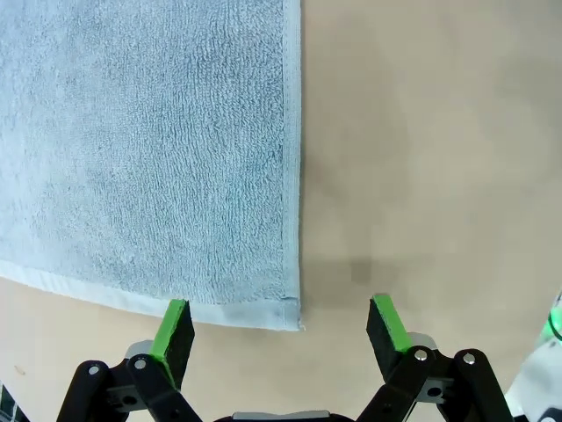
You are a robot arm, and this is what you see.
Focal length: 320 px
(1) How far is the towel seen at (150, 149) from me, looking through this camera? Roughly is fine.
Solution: 14 cm
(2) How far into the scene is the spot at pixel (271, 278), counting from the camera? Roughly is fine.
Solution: 16 cm
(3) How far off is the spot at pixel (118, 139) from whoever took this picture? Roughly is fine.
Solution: 14 cm
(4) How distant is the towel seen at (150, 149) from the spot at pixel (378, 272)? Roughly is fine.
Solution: 13 cm
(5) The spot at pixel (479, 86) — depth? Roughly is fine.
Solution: 12 cm
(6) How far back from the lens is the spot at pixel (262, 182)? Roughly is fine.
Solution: 14 cm
